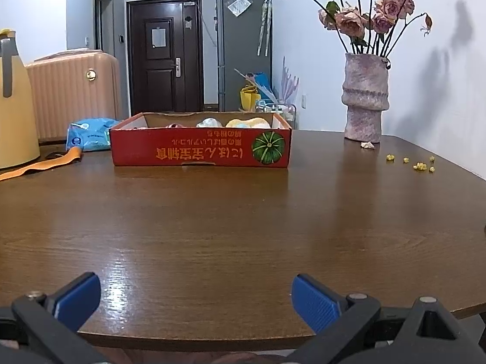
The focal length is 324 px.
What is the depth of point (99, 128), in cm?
71.6
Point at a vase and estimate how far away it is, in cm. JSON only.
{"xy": [366, 101], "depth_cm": 73.3}
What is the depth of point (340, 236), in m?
0.333
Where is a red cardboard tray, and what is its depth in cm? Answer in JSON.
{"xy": [201, 148], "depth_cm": 56.2}
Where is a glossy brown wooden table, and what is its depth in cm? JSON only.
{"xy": [197, 218], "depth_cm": 38.5}
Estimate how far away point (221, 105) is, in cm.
335.5
